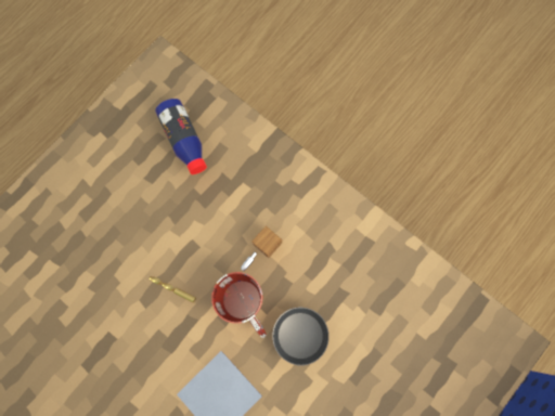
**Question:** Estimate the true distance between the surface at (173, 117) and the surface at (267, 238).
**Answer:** 10.0 inches

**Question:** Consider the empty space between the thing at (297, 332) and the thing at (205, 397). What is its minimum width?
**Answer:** 2.6 inches

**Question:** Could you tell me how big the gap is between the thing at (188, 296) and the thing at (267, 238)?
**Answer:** 4.9 inches

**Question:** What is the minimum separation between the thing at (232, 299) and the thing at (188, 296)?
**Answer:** 1.6 inches

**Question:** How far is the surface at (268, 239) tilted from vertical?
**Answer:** 90°

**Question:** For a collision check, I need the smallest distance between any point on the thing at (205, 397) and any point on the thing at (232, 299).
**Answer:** 2.1 inches

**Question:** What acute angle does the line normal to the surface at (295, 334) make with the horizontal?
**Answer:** 90°

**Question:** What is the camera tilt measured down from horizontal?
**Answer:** 77°

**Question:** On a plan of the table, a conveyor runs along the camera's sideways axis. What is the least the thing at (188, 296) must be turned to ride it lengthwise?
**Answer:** 26°

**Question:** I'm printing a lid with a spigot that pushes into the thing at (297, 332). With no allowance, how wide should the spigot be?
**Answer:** 3.3 inches

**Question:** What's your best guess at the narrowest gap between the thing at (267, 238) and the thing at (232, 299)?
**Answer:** 1.7 inches

